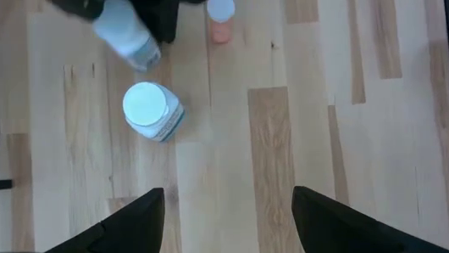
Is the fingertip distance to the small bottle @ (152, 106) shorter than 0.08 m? no
